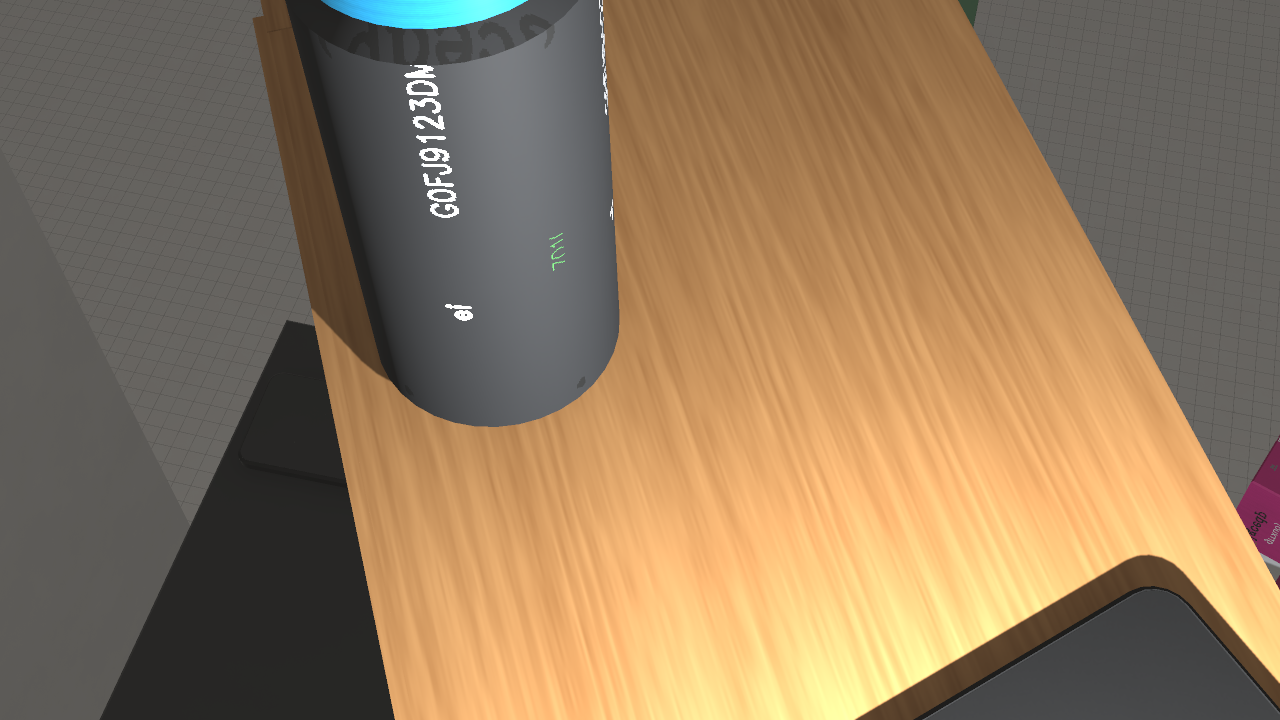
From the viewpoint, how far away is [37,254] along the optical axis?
1.129 meters

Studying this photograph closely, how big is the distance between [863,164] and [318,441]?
0.647 m

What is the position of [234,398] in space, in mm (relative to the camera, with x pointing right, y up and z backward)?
(-441, -42, -1831)

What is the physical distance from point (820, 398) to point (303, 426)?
2.240 ft

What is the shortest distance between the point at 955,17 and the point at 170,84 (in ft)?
5.733

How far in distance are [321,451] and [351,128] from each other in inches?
28.87

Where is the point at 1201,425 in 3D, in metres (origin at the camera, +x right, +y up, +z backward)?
(0.595, -0.069, -1.785)

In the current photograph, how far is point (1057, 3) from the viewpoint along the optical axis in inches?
84.42

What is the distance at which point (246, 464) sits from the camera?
1049 mm

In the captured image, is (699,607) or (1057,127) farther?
(1057,127)

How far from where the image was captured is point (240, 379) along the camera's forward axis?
1845 millimetres

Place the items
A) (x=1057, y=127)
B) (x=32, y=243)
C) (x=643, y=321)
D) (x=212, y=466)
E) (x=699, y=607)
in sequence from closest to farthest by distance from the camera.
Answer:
(x=699, y=607)
(x=643, y=321)
(x=32, y=243)
(x=212, y=466)
(x=1057, y=127)

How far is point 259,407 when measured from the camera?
1070mm

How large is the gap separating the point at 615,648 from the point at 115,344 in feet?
5.229

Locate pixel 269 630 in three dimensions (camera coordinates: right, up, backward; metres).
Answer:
(-0.218, -0.159, -0.991)

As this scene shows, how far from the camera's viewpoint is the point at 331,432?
105.9 centimetres

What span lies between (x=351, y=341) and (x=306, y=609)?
589 millimetres

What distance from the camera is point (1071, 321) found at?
0.442 meters

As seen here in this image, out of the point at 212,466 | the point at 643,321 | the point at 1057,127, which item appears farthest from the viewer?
the point at 1057,127

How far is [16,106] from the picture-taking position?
6.833 ft

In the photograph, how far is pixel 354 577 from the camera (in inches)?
39.76

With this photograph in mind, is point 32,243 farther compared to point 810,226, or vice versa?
point 32,243
